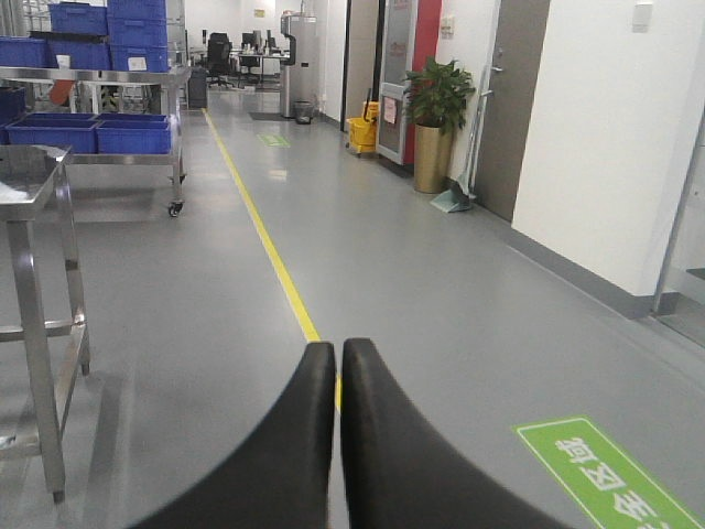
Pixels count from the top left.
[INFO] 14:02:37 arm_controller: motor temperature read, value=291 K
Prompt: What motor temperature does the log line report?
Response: 291 K

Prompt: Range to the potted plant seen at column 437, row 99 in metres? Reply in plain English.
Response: Close to 4.03 m.

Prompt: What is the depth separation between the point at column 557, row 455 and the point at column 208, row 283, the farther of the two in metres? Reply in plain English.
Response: It's 0.94 m deeper.

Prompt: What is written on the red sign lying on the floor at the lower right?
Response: The floor sign is green, not red, with white characters.

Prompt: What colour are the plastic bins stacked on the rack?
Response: Blue.

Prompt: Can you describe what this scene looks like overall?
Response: This is an indoor workspace with a wide, smooth floor and a painted line running along it. Metal tables and racks with plastic bins stand on the left, while a plant, a door and white walls are on the right. Office chairs and desks can be seen far in the back.

